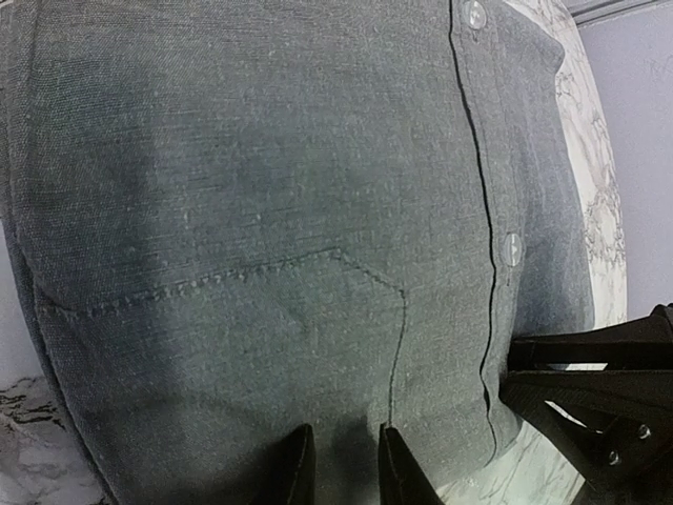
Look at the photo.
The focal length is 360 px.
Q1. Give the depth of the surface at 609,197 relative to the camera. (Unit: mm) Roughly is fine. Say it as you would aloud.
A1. Three hundred eighty-two millimetres.

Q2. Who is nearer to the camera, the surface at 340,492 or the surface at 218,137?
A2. The surface at 218,137.

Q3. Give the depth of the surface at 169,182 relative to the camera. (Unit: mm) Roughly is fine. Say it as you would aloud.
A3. Sixty-five millimetres.

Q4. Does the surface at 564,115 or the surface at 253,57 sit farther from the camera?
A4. The surface at 564,115.

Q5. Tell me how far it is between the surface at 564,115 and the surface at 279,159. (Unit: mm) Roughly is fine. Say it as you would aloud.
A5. Three hundred twenty millimetres.

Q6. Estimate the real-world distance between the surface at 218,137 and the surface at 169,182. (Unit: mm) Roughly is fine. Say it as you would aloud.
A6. Fourteen millimetres.

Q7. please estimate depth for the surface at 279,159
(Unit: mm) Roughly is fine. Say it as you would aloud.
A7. Seventy-nine millimetres.

